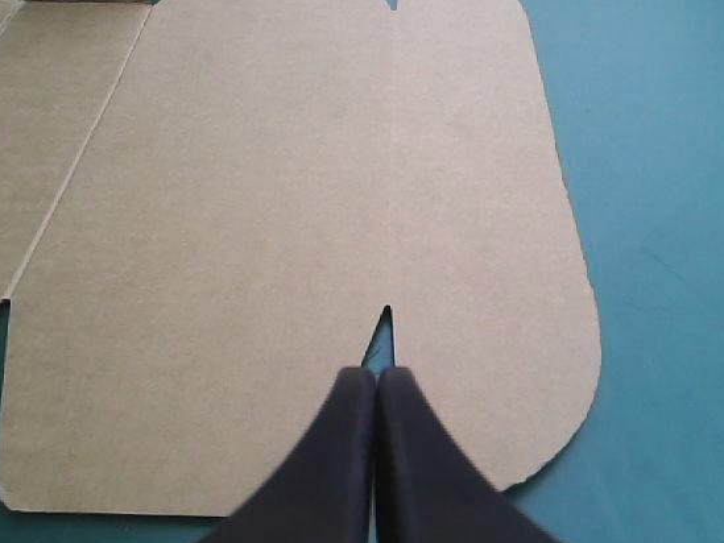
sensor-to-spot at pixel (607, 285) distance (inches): 12.9
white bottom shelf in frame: 0
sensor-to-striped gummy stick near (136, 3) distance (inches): Striped gummy stick not visible
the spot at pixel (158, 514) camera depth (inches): 10.0
